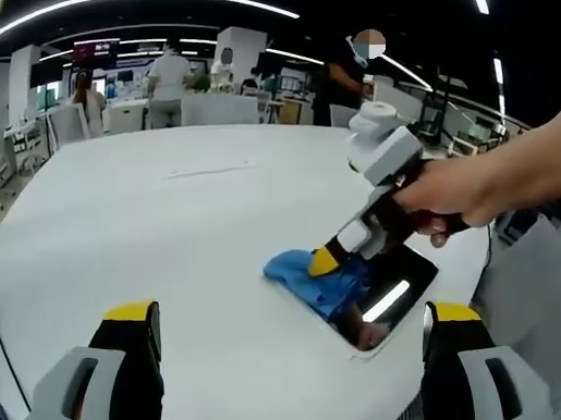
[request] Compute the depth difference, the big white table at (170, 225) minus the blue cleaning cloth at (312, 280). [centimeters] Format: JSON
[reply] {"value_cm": 10.0}
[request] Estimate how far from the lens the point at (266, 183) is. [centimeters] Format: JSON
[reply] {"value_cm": 55.2}
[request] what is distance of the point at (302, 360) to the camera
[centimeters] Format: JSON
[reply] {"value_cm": 18.8}
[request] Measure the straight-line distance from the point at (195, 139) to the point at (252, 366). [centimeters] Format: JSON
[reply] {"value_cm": 87.4}
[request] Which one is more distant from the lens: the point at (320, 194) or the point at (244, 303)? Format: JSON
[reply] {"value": "point at (320, 194)"}
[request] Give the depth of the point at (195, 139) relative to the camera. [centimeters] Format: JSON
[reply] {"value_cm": 86.9}
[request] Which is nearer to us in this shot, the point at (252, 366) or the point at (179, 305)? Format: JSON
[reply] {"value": "point at (252, 366)"}
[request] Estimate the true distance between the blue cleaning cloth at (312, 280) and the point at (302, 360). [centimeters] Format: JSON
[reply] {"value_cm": 9.3}
